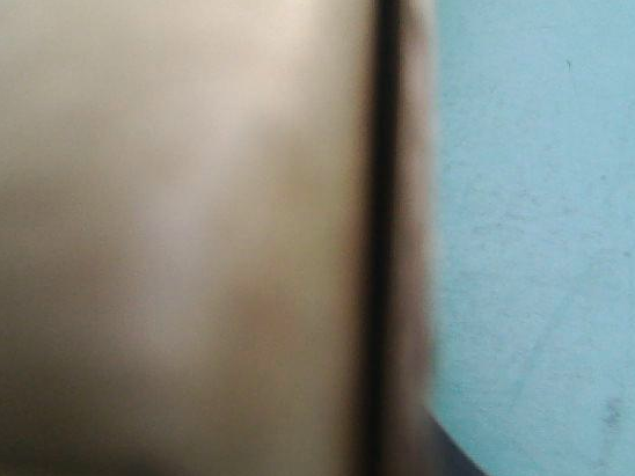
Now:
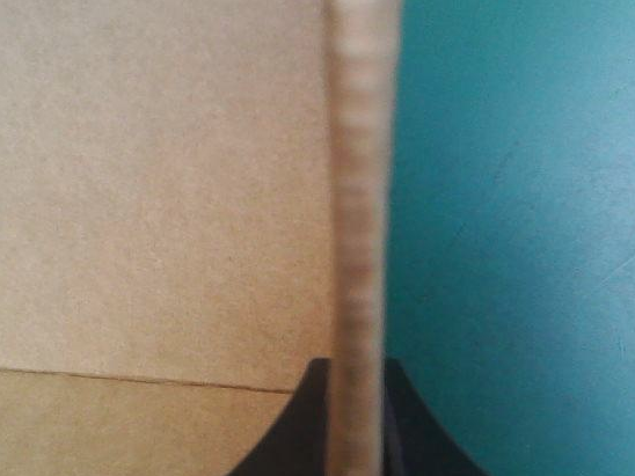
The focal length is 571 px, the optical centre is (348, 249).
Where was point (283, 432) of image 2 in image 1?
on the gripper
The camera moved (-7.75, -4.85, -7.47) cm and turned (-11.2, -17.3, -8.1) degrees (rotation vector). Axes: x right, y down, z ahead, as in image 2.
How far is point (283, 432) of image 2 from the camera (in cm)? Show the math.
In image 1: it moves with the camera, so can't triangulate
Estimated depth: about 8.8 cm
